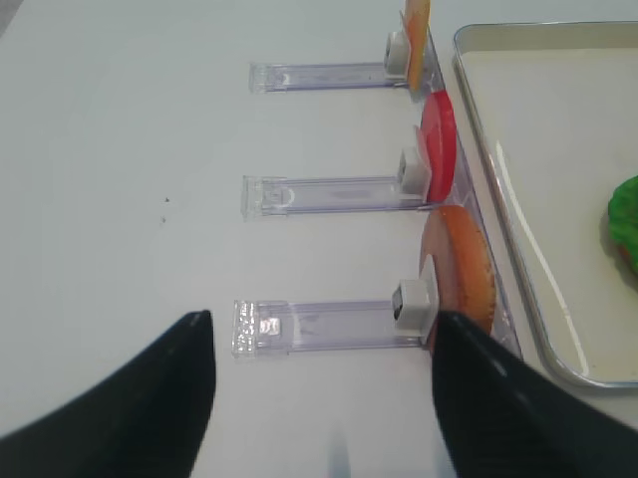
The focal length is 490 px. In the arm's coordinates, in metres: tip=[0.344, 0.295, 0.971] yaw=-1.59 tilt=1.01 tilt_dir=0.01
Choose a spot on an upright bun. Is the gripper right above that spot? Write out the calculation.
Upright bun: pixel (461, 270)
Spot straight below the gripper: (336, 473)
Offset right in the picture: about 0.068 m
Offset up in the picture: about 0.078 m
Picture right, in the arm's axes = (cos(yaw), sin(yaw)) = (cos(-1.59), sin(-1.59)) = (-0.019, -1.000)
Picture up, in the arm's axes = (-sin(yaw), cos(yaw)) = (1.000, -0.019)
Move = offset right * picture right + offset up * picture up = 0.068 * (-0.019, -1.000) + 0.078 * (1.000, -0.019) = (0.077, -0.069) m
New position = tip + move = (0.344, 0.295) + (0.077, -0.069) = (0.421, 0.226) m
Length of the move = sqrt(0.077^2 + (-0.069)^2) = 0.103 m
Lined up (within 0.02 m)? 0.103 >= 0.02, so no
